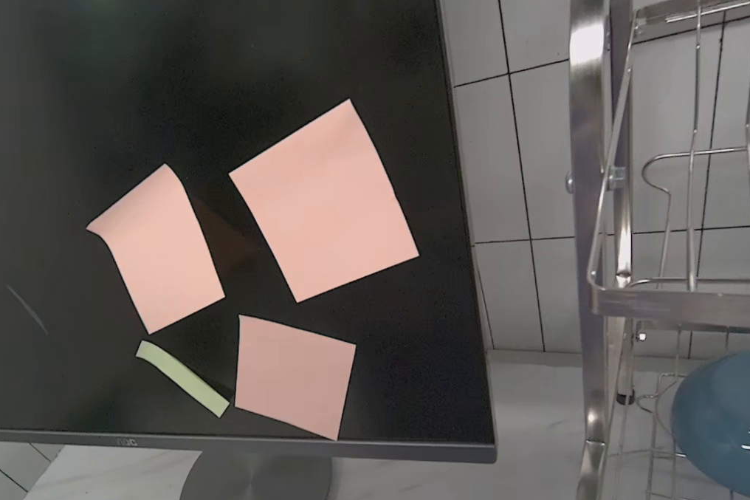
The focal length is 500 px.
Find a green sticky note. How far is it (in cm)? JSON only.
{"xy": [148, 351], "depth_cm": 36.6}
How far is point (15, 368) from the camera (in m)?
0.426
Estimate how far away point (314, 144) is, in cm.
24.6
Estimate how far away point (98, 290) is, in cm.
34.7
